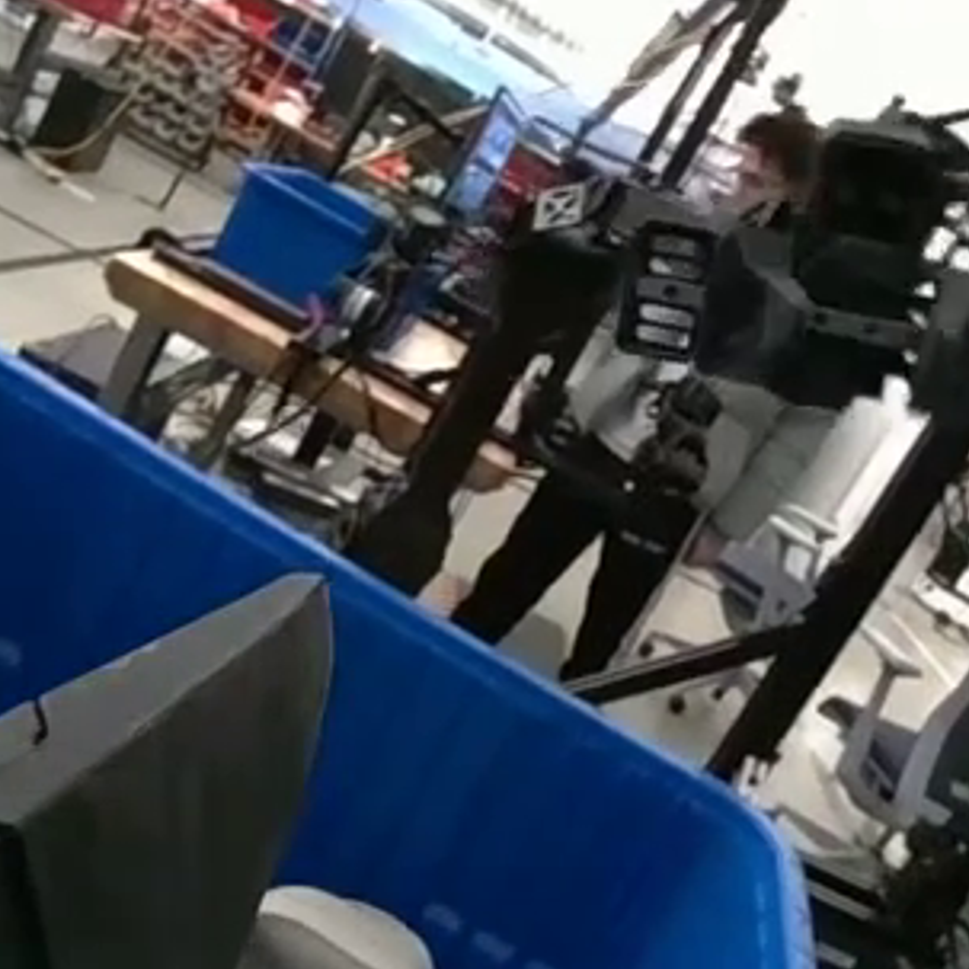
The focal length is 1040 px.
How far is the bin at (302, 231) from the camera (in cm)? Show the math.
Actual size ~ 26.5 cm
Edges: (236, 208), (355, 262)
Apparent size = sqrt((355 - 236)**2 + (262 - 208)**2) = 131 px
Depth = focal length * actual size / apparent size = 1040 * 26.5 / 131 = 210.4 cm
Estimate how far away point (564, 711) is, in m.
0.585
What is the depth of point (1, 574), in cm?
59.9
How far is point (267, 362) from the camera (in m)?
1.783
